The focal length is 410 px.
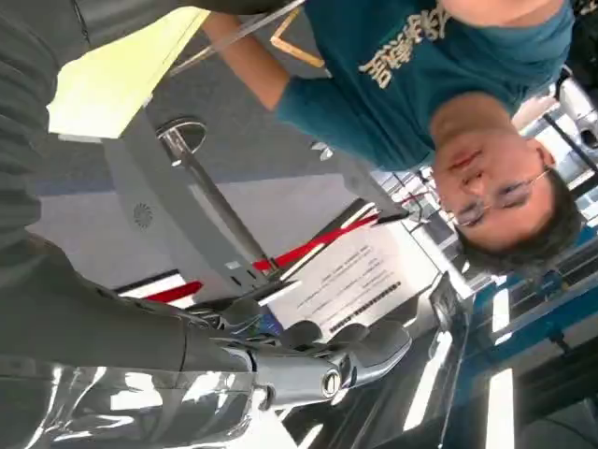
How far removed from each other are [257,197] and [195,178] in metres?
1.69

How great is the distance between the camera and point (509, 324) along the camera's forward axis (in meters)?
3.86

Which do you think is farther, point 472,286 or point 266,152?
point 472,286

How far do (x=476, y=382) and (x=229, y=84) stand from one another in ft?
10.48

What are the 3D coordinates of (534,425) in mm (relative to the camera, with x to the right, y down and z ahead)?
(1611, 1370, 2667)

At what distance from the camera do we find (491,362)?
12.128ft

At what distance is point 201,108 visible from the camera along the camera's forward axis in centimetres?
217.4

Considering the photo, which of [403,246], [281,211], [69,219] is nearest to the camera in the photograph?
[69,219]

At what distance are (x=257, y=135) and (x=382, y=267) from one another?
3819mm

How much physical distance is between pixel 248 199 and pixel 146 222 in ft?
7.20

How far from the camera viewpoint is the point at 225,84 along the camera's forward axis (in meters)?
2.14

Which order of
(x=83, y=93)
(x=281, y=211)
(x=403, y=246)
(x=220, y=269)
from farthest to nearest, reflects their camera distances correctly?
(x=403, y=246) > (x=281, y=211) > (x=220, y=269) > (x=83, y=93)

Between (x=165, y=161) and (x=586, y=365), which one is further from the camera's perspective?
(x=586, y=365)

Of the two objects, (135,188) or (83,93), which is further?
(135,188)

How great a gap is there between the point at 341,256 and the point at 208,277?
4.97m

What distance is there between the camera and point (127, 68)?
55.9 cm

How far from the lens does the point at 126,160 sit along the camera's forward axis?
1539mm

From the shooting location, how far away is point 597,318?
328.6 centimetres

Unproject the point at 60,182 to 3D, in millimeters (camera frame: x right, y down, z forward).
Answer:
(-1127, -196, 1938)

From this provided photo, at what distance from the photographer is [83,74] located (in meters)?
0.52

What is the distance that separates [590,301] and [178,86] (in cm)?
362.2

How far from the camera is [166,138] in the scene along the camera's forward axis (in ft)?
6.99

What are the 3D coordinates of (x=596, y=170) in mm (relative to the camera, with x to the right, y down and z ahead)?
(3685, -666, 4838)
